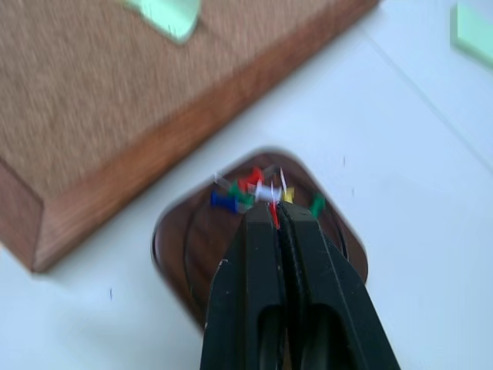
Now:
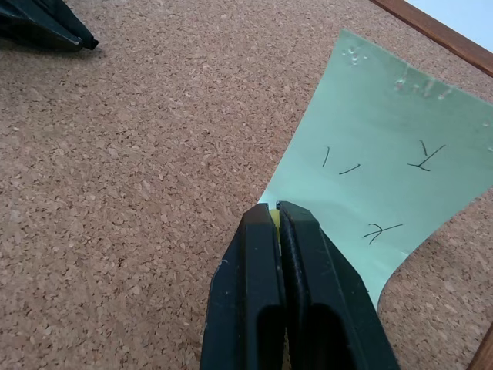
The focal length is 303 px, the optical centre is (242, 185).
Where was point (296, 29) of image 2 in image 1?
out of view
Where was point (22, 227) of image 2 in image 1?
out of view
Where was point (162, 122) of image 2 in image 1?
out of view
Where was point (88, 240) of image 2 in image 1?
out of view
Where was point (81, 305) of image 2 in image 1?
out of view
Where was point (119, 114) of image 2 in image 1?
out of view
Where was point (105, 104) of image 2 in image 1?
out of view
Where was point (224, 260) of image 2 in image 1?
on the gripper
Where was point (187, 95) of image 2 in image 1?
out of view
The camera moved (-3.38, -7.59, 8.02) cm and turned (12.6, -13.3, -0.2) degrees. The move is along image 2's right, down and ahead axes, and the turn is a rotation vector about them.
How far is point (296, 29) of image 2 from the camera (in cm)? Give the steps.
In image 1: out of view, so can't triangulate
Depth by eye ≈ 16.9 cm
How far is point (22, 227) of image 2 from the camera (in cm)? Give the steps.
In image 1: out of view, so can't triangulate
Depth by eye ≈ 9.6 cm
